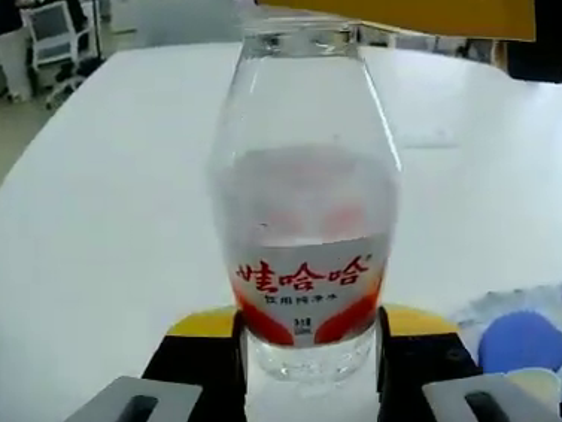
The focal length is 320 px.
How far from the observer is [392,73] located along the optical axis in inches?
27.88

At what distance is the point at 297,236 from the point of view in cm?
7.6

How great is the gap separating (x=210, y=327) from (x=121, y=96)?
23.62 inches

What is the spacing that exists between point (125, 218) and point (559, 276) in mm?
497

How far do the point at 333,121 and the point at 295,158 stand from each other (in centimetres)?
1.2

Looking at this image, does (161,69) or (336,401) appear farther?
(161,69)

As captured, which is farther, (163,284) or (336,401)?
(163,284)

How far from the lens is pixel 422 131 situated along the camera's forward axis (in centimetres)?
48.4

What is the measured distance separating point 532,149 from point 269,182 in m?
0.65

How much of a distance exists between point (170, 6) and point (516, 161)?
39.96 inches

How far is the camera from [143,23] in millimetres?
795

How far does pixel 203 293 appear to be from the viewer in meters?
0.26

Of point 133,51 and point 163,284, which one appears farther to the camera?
point 133,51

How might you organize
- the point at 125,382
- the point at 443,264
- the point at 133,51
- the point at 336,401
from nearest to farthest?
the point at 125,382
the point at 336,401
the point at 443,264
the point at 133,51

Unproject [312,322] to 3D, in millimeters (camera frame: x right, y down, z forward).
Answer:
(9, 34, 93)

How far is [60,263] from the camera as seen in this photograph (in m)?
0.26

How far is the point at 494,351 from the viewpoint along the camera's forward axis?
0.645 feet

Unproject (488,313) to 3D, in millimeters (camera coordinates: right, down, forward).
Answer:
(178, 97, 225)

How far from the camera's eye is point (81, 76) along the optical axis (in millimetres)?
2322

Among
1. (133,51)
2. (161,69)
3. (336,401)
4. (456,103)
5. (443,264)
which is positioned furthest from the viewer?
(133,51)

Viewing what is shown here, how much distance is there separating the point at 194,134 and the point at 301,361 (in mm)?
395

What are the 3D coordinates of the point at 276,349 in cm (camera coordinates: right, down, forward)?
(-0.2, 4.9, 10.3)

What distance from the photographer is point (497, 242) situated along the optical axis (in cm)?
30.3
